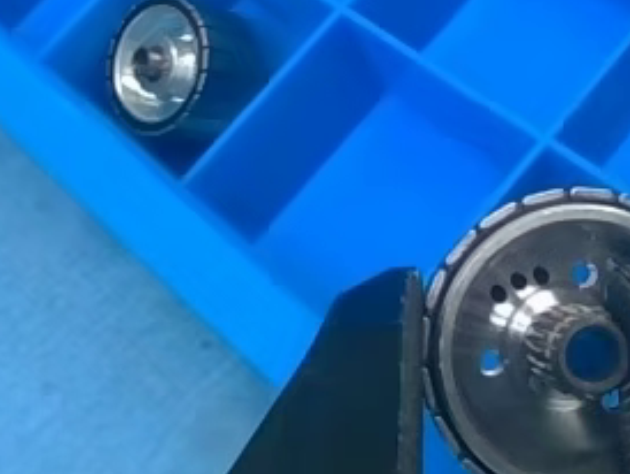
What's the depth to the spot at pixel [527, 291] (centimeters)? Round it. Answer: The camera is 10 centimeters from the spot at pixel [527, 291].
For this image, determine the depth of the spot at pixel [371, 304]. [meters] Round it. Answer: I'd estimate 0.09 meters.
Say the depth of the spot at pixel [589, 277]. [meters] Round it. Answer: The spot at pixel [589, 277] sits about 0.10 meters away.
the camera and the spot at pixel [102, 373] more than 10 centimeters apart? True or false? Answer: True
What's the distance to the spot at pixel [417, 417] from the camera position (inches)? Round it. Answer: It's roughly 3 inches from the lens.
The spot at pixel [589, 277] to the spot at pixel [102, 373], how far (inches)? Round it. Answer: 6 inches
